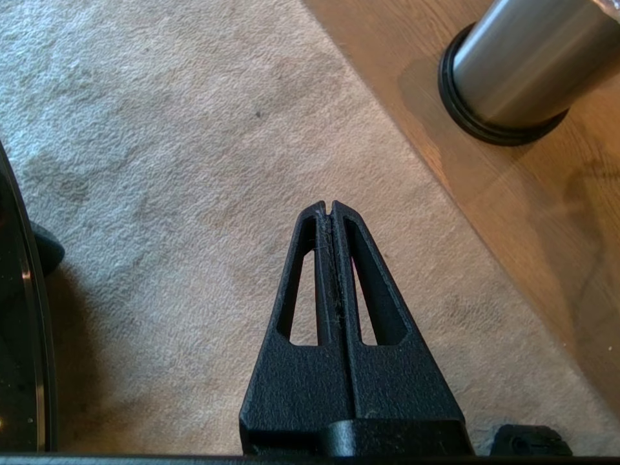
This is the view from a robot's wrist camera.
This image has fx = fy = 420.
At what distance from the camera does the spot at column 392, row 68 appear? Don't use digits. seventy-six centimetres
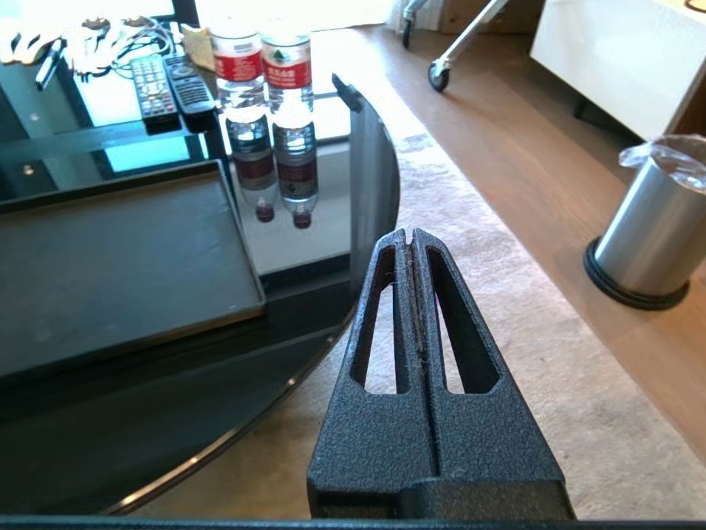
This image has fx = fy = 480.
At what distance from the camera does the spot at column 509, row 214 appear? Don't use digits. one hundred twenty-five centimetres
